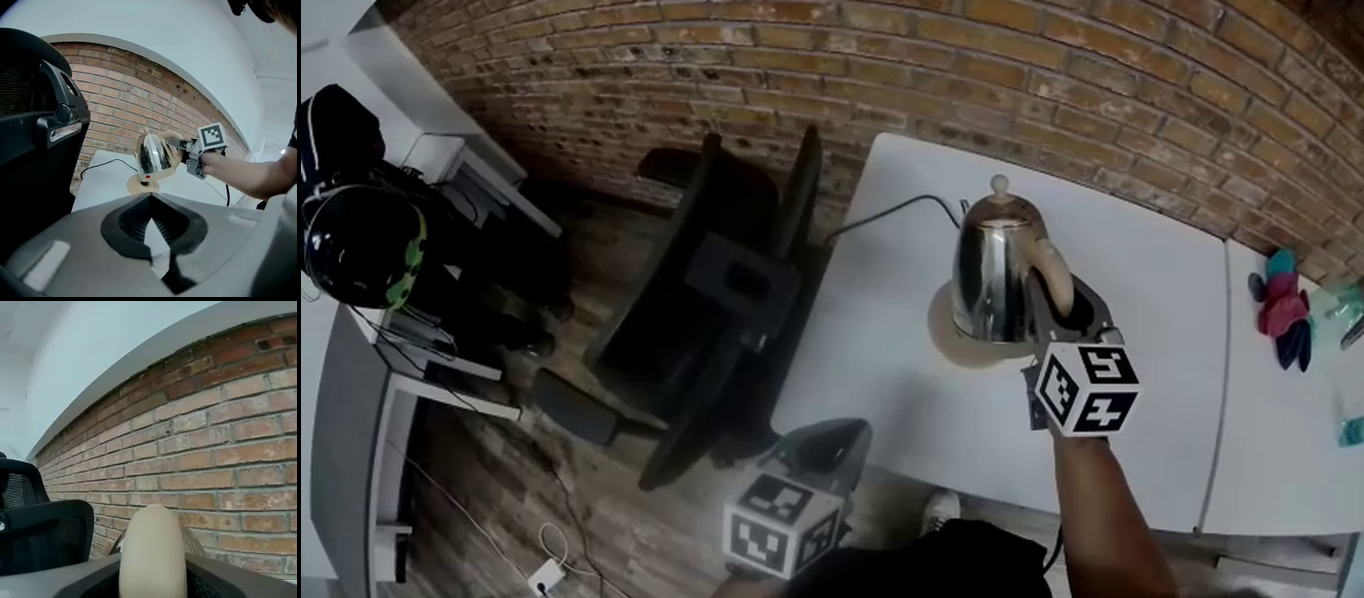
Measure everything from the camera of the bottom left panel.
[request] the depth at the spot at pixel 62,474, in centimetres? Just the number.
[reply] 109.9
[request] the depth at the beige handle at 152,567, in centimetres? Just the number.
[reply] 6.1
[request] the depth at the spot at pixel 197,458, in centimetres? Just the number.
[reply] 43.3
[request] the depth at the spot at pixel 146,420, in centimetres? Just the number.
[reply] 57.4
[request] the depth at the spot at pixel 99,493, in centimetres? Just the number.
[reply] 74.2
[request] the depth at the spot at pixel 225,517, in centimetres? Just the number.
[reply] 35.6
